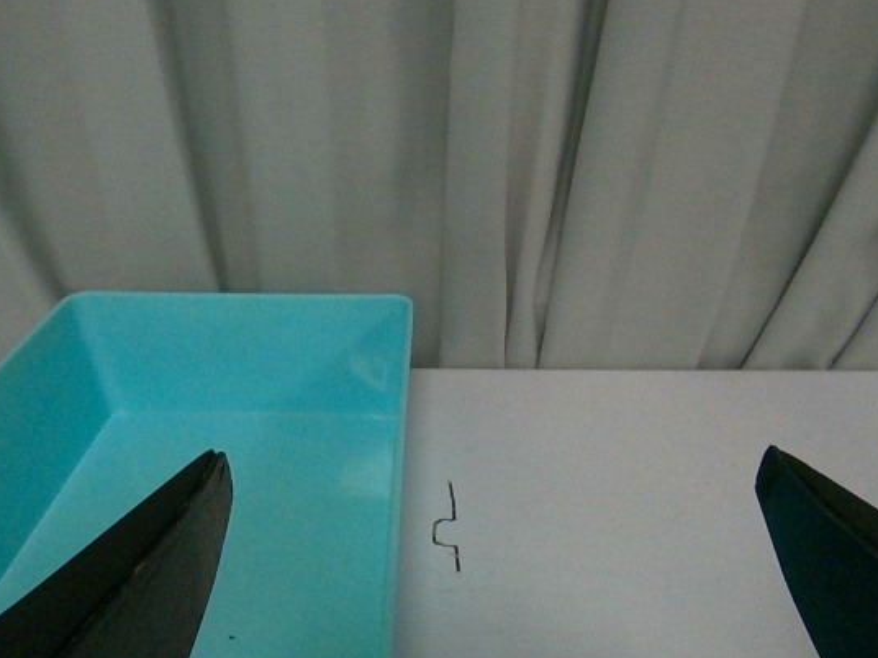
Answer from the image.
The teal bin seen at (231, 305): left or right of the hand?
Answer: Left
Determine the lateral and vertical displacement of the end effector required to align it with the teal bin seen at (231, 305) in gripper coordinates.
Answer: Left by 14 centimeters, then down by 15 centimeters
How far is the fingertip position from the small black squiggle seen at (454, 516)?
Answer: ~34 centimeters
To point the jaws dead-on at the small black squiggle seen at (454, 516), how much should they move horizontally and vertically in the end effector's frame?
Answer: Right by 1 centimeter and down by 26 centimeters
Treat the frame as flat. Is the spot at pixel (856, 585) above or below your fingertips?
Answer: Below
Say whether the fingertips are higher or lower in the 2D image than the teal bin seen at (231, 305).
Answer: Lower
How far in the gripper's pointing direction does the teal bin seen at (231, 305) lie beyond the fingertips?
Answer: ~32 centimeters
